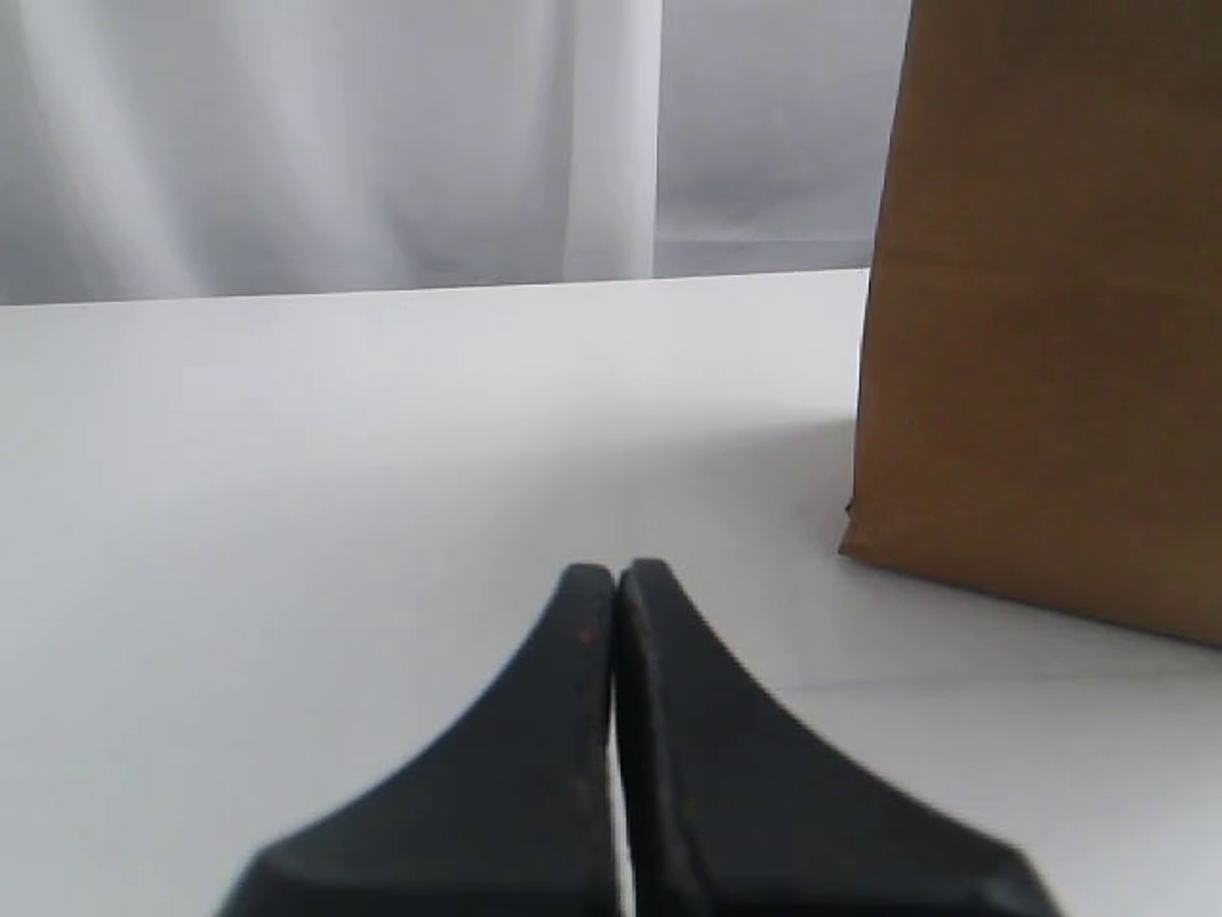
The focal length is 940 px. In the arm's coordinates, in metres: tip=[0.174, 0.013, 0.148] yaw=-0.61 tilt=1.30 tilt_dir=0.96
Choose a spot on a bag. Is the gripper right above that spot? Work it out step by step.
Bag: pixel (1037, 463)
Going straight down, the gripper lands: below the picture
Error right in the picture ≈ 0.149 m
Error up in the picture ≈ 0.182 m
Picture right, in the arm's axes = (cos(yaw), sin(yaw)) = (cos(-0.61), sin(-0.61)) = (0.820, -0.573)
Picture up, in the arm's axes = (-sin(yaw), cos(yaw)) = (0.573, 0.820)
Move = error right × picture right + error up × picture up = 0.149 × (0.820, -0.573) + 0.182 × (0.573, 0.820) = (0.226, 0.064) m
Target = tip + move = (0.174, 0.013) + (0.226, 0.064) = (0.400, 0.077) m
Distance to move = √(0.226² + 0.064²) = 0.235 m
Lined up (within 0.02 m)? 0.235 ≥ 0.02, so no
